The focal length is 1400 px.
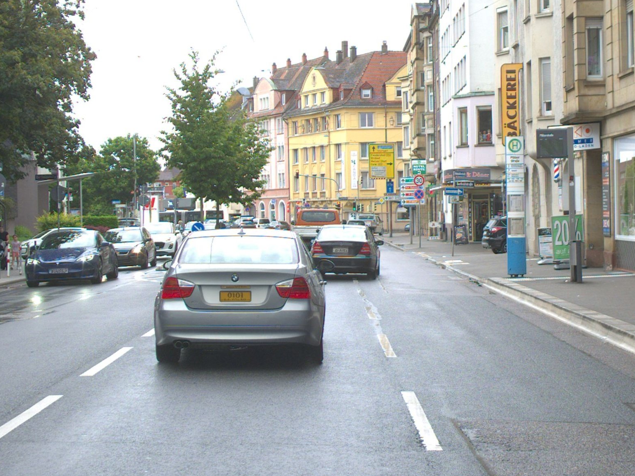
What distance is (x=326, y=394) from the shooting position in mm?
12182

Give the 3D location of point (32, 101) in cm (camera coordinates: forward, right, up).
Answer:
(4523, -917, 439)

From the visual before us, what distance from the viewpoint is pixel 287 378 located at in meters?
13.4

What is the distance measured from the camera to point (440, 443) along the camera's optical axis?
9706mm

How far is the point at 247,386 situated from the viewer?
12756 mm

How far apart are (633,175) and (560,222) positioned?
10.8 metres

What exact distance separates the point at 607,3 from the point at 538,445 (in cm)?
2800

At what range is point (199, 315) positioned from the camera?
13377 mm

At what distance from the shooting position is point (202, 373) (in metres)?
13.7

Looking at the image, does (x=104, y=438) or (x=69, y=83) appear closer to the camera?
(x=104, y=438)

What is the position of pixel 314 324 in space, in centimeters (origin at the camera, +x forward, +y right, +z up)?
(1346, -3, -82)

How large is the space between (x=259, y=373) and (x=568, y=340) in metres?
6.00

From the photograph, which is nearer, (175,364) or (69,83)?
(175,364)

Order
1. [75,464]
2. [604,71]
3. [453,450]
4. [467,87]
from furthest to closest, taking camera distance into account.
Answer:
[467,87], [604,71], [453,450], [75,464]

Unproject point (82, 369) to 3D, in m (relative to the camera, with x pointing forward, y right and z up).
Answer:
(14.24, -2.38, -1.32)

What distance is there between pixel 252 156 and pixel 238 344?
33.3 m

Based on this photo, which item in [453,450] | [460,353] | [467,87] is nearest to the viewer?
[453,450]

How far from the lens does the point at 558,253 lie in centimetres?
4314

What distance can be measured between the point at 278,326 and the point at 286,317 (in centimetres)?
13

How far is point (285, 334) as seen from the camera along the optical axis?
1338 centimetres

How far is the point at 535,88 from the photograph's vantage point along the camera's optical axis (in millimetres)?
51022

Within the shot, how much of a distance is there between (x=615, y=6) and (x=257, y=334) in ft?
82.4

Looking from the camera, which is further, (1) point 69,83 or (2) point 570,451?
(1) point 69,83
